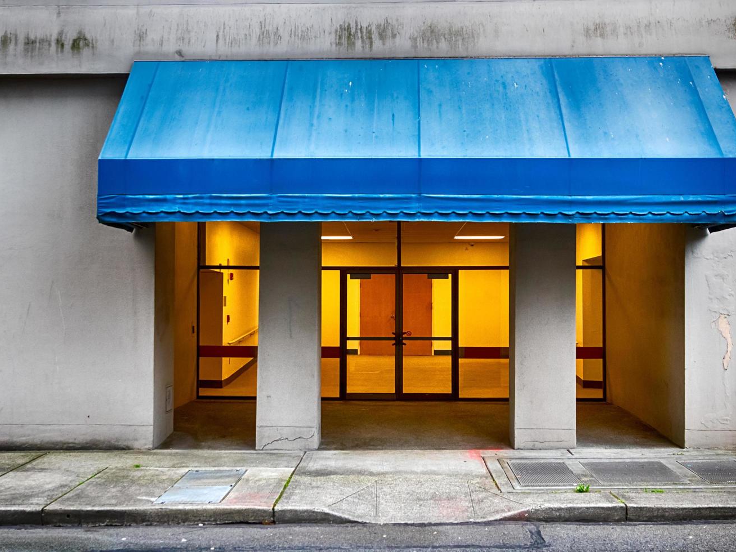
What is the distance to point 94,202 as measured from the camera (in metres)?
8.02

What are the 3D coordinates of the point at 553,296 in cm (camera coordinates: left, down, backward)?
(-260, 29, -801)

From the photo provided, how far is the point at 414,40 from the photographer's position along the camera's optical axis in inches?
317

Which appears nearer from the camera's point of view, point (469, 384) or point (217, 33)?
point (217, 33)

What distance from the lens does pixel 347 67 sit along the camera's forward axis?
784 centimetres

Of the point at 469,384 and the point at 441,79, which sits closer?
the point at 441,79

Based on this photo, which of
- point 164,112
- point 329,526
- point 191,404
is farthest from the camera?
point 191,404

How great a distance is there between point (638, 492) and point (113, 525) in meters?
5.46

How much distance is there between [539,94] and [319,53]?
10.1 feet

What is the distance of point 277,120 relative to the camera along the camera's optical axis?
23.6 ft

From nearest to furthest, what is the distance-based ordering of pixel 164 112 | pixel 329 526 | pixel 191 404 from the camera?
pixel 329 526 → pixel 164 112 → pixel 191 404

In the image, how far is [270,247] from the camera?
26.6ft

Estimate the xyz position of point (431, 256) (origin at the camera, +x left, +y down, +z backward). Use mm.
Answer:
(-1250, -381, -11241)

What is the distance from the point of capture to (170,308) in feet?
28.0

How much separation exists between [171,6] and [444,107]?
4227mm

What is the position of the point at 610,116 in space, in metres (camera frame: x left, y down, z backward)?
(-3.00, -1.97, -7.12)

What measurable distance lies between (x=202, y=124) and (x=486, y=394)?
723 cm

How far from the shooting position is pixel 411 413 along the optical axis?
10.0 metres

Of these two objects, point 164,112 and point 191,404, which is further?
point 191,404

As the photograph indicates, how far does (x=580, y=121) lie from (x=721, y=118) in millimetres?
1765

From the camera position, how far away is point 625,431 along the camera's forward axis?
29.2 ft

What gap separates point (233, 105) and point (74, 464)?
16.5ft

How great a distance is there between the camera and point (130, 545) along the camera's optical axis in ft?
17.0
